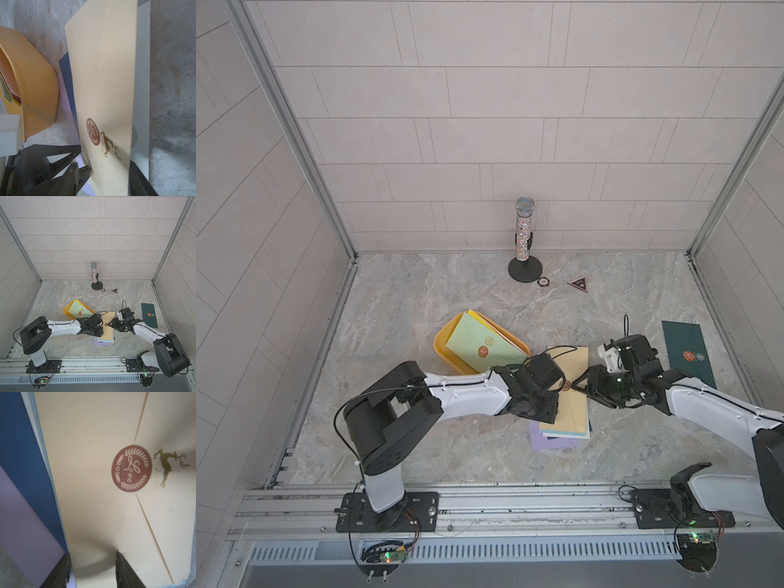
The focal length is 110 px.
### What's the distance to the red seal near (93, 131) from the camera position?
Approx. 14.7 cm.

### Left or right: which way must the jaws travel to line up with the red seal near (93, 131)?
Left.

